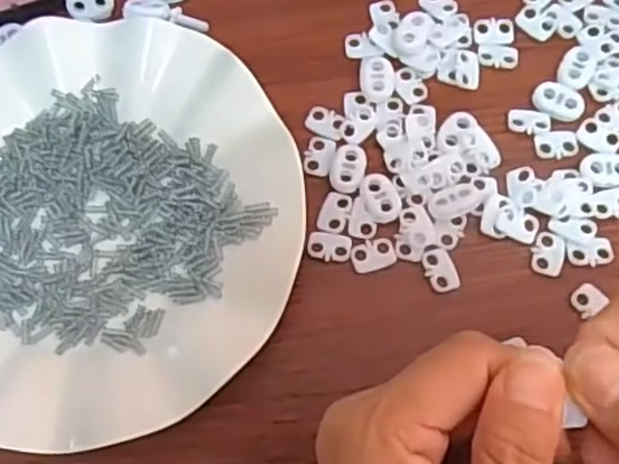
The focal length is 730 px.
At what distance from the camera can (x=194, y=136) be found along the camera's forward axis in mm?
323

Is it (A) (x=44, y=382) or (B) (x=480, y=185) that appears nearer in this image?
(A) (x=44, y=382)

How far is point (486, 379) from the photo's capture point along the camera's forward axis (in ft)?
0.692

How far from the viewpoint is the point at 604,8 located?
0.354m

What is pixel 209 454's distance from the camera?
287 mm

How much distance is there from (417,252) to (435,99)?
0.247ft

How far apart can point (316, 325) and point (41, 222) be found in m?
0.128

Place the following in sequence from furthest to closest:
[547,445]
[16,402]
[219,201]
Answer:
[219,201]
[16,402]
[547,445]

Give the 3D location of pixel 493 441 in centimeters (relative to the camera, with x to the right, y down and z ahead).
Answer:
(4.9, 5.6, 20.0)

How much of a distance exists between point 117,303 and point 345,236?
3.98 inches

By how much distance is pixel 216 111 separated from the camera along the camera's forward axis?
32.1 centimetres

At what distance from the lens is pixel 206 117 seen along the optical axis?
0.323 meters

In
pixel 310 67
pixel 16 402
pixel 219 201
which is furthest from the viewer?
pixel 310 67

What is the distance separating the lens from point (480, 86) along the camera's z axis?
34.3 cm

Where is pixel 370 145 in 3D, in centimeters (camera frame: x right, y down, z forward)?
(2.7, -3.9, 33.0)

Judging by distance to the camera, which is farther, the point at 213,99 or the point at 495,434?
the point at 213,99

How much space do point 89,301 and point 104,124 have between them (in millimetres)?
81

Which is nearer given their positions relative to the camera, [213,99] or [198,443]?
[198,443]

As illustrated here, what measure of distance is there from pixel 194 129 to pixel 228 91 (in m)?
0.023

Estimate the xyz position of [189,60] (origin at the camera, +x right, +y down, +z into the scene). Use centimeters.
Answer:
(-5.4, -7.7, 32.4)

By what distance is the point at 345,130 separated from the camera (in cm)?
33.4

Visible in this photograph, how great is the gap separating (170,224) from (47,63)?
0.098 meters

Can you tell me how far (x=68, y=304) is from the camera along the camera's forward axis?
0.301m
